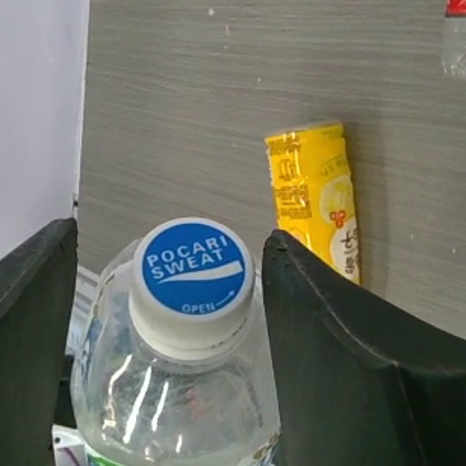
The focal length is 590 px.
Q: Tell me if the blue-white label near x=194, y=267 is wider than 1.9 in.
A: nope
